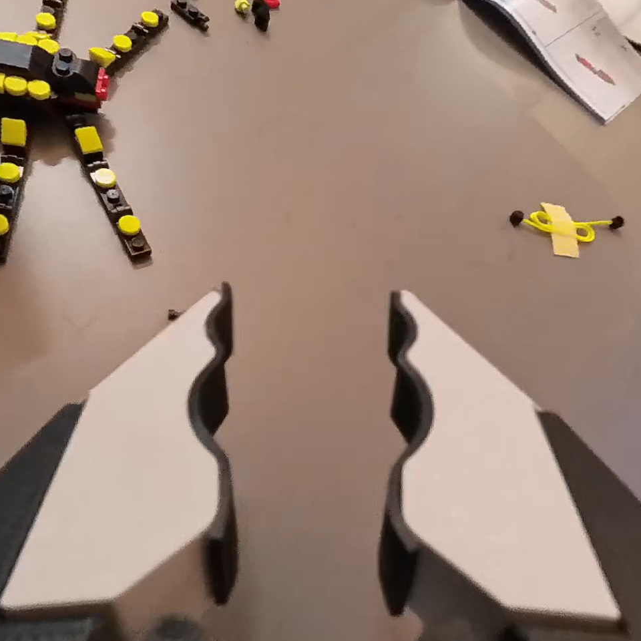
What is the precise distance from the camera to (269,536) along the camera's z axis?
178 mm

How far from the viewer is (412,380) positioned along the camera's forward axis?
10.1 cm

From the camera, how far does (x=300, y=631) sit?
0.547 feet

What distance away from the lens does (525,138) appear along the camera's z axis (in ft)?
1.072

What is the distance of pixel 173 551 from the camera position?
66mm

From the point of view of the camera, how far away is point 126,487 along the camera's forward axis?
0.076 meters

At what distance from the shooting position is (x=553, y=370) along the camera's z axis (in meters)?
0.249

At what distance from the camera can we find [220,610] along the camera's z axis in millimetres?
163
